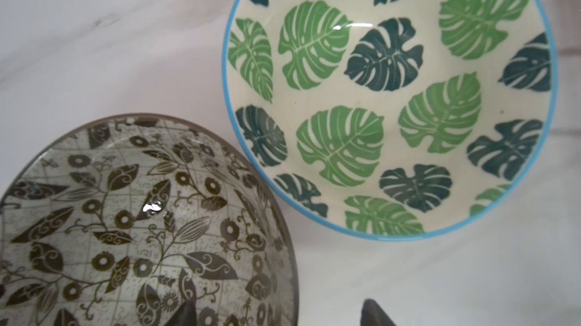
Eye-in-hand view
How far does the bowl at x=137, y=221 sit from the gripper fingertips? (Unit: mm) 89 mm.
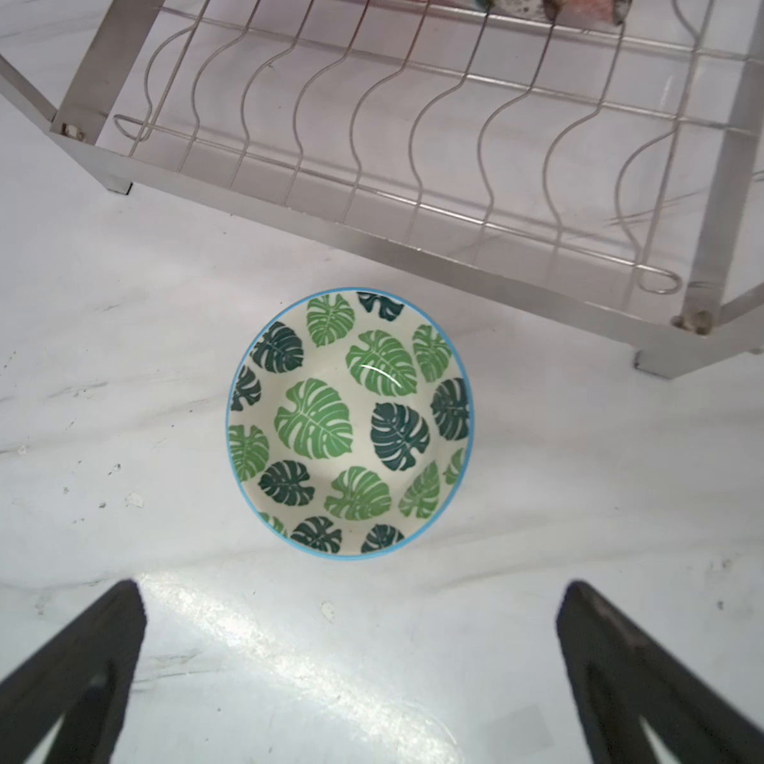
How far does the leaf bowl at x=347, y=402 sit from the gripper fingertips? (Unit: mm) 162 mm.
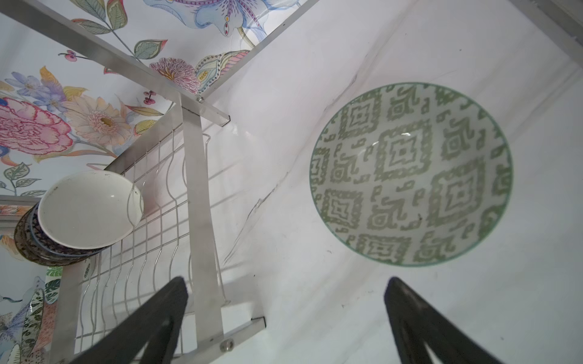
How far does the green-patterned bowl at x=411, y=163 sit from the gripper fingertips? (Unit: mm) 155 mm.
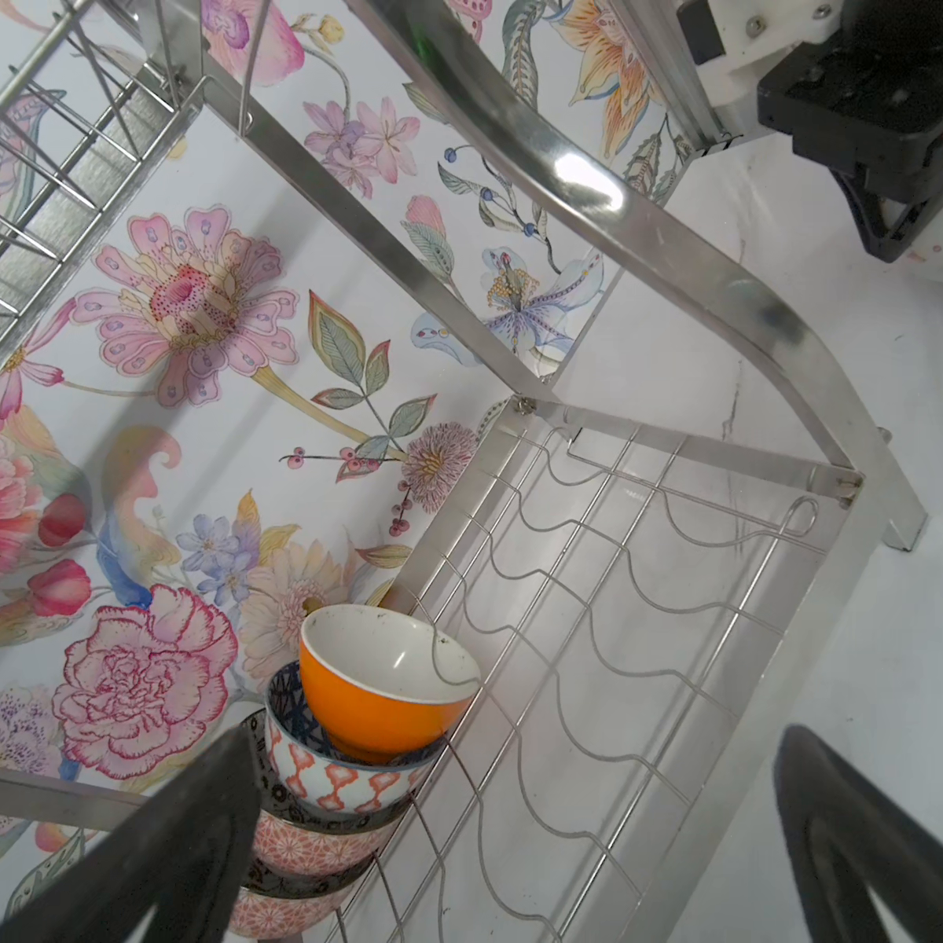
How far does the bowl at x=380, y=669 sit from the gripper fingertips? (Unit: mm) 293 mm.
